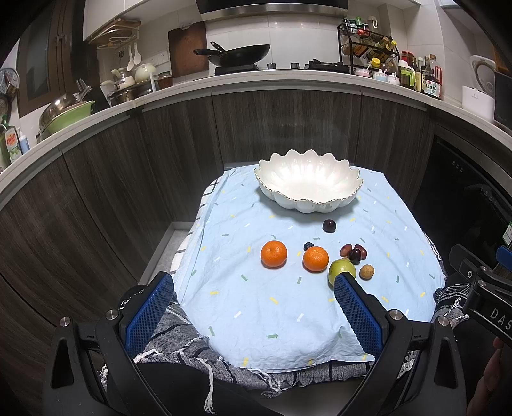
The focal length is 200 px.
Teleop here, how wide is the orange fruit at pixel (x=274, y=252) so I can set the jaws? Approximately 4.6 centimetres.
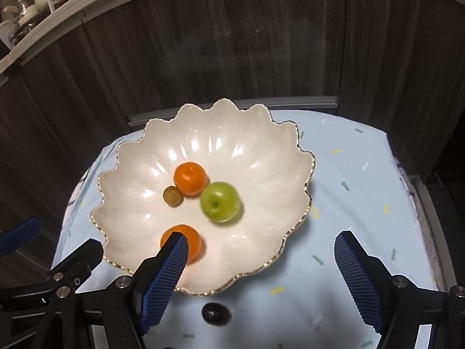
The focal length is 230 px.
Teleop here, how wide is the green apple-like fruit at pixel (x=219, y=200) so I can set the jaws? Approximately 4.6 centimetres.
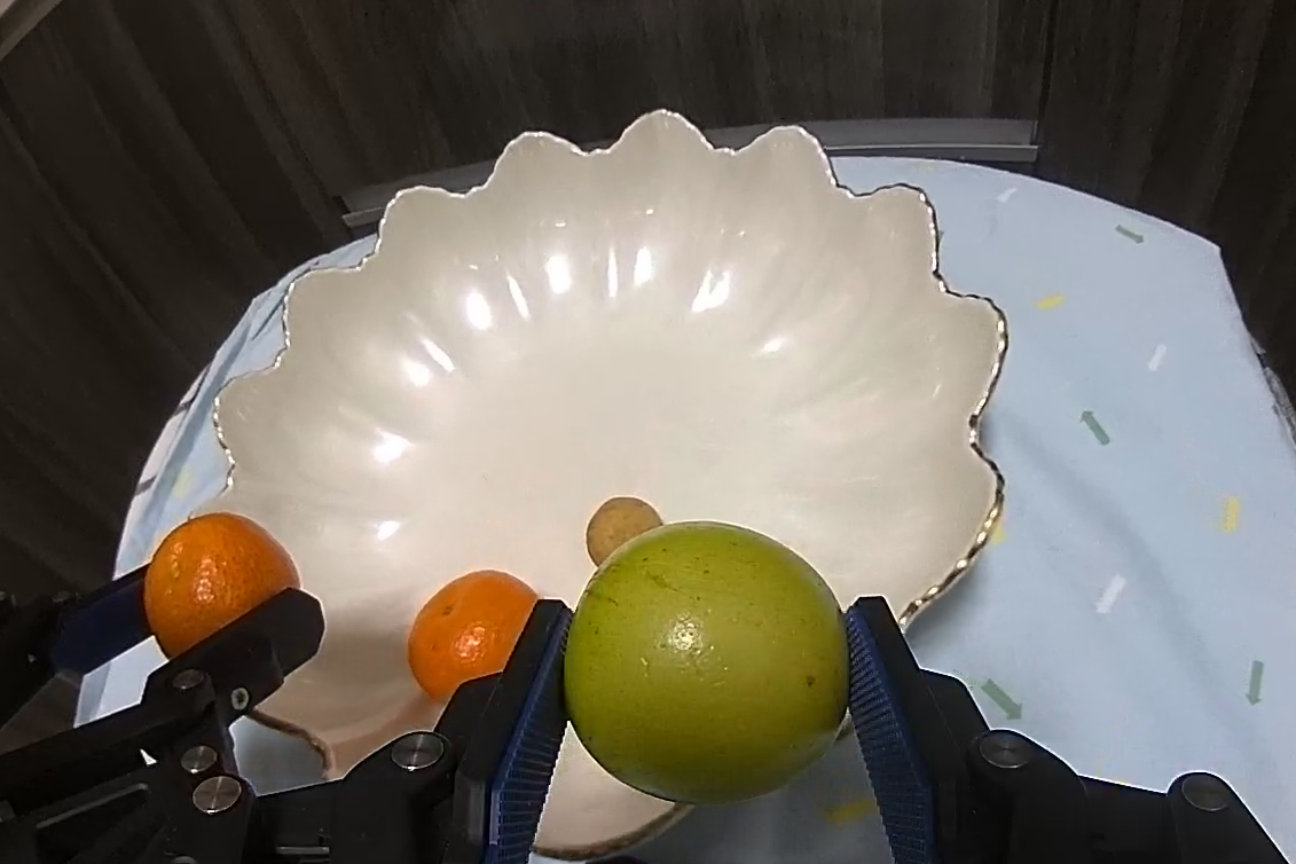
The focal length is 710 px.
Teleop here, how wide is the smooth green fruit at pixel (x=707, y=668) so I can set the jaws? Approximately 4.2 centimetres.
